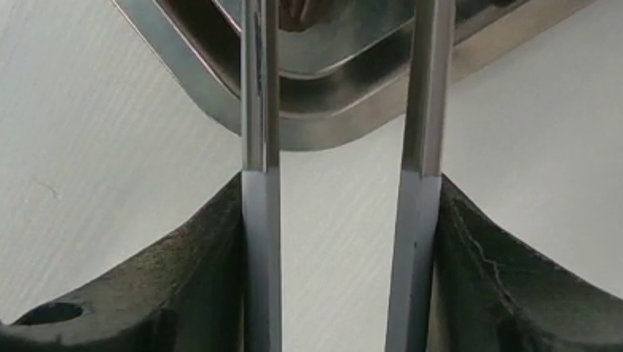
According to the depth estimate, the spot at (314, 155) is 21.9 centimeters from the camera.
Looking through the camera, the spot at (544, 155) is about 21.1 centimeters away.
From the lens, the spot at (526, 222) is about 22.5 centimeters away.
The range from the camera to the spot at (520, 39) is 18.2 centimeters.
